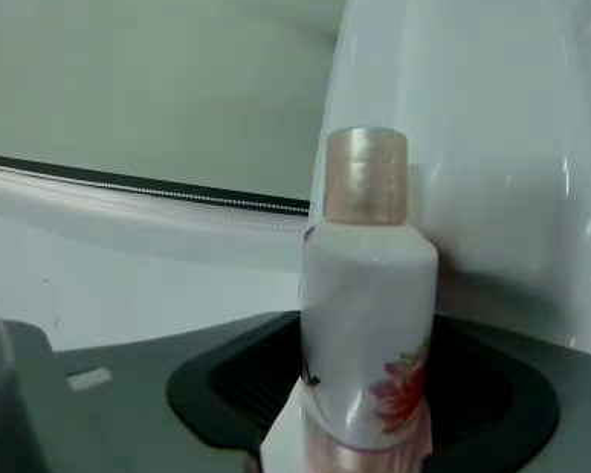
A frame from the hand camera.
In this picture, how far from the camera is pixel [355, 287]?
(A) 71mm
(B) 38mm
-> A
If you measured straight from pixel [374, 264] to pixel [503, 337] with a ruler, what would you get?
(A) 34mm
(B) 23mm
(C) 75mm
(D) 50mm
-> D
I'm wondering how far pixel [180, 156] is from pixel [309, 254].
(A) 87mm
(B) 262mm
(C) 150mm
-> B
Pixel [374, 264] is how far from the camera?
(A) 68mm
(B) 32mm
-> A
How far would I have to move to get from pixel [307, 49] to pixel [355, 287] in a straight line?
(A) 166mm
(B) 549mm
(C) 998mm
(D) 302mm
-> D
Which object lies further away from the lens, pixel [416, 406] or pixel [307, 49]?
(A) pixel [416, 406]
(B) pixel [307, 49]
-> B
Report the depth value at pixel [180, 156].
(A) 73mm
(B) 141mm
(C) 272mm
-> C
